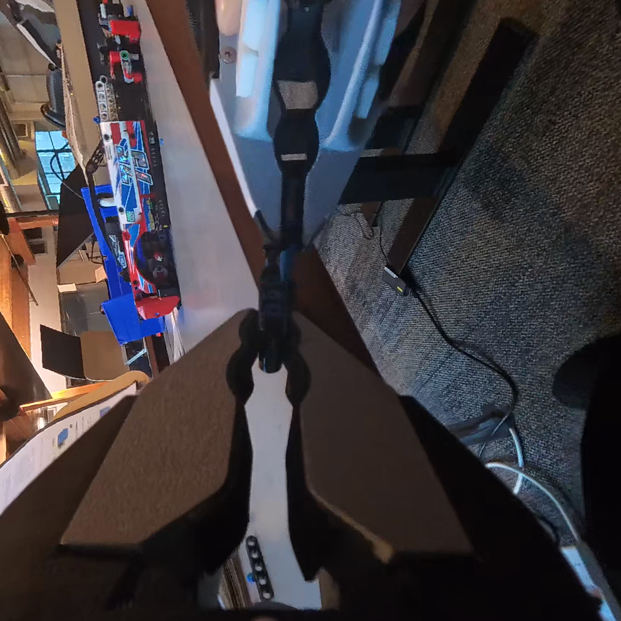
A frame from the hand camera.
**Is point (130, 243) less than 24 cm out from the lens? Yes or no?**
no

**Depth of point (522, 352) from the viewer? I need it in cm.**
90.3 cm

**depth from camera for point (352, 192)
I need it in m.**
0.927 m

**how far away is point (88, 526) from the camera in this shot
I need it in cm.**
6.0 cm

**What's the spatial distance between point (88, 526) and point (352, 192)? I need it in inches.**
36.1 in

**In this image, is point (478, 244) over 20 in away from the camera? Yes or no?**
yes

